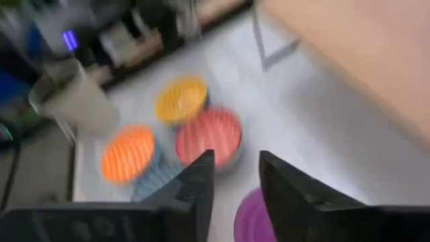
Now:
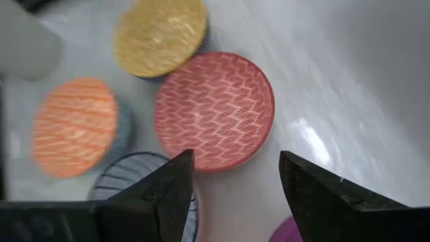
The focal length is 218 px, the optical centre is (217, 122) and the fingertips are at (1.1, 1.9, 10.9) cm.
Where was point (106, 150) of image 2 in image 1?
[146, 165]
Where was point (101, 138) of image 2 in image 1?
[143, 159]
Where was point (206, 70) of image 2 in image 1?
[207, 121]
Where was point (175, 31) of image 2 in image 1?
[189, 100]
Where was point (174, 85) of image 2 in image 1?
[188, 129]
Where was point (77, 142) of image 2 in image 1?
[128, 163]
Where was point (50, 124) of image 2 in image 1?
[113, 153]
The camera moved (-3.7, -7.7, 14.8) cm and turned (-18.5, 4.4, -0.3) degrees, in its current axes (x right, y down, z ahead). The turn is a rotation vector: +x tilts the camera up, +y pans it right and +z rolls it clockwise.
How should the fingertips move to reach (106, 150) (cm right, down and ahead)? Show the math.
Match in image 1: (146, 165)
Lens distortion: small
Corrected for the turn = (146, 165) rotated by (18.5, -4.4, 0.3) degrees = (128, 94)
Disparity in y = 94 − 150 = -56 px
Pixels from centre = 94 − 122 = -28 px
Depth = (focal length × move down − pixels from centre × move ahead) ÷ disparity = (218 × (-7.7) − (-28) × 14.8) ÷ (-56) = (-1678.6 − (-414.4)) ÷ (-56) = -1264.2 ÷ (-56) = 22.6 cm
Right of the camera = (x − centre x) × depth ÷ focal length = (106 − 217) × 22.6 ÷ 218 = -11.5 cm
Down from the camera = (y − centre y) × depth ÷ focal length = (150 − 122) × 22.6 ÷ 218 = 2.9 cm
Offset = (right, down, depth) − fingertips = (-11.5, 2.9, 22.6) − (1.1, 1.9, 10.9) = (-12.6, 1.0, 11.7) cm
Between the fingers? no
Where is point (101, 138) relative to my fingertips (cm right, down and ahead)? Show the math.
Match in image 1: (143, 159)
Lens distortion: small
Corrected for the turn = (143, 159) rotated by (18.5, -4.4, 0.3) degrees = (124, 88)
Disparity in y = 88 − 138 = -50 px
Pixels from centre = 88 − 122 = -34 px
Depth = (focal length × move down − pixels from centre × move ahead) ÷ disparity = (218 × (-7.7) − (-34) × 14.8) ÷ (-50) = (-1678.6 − (-503.2)) ÷ (-50) = -1175.4 ÷ (-50) = 23.5 cm
Right of the camera = (x − centre x) × depth ÷ focal length = (101 − 217) × 23.5 ÷ 218 = -12.5 cm
Down from the camera = (y − centre y) × depth ÷ focal length = (138 − 122) × 23.5 ÷ 218 = 1.7 cm
Offset = (right, down, depth) − fingertips = (-12.5, 1.7, 23.5) − (1.1, 1.9, 10.9) = (-13.6, -0.2, 12.6) cm
Between the fingers? no
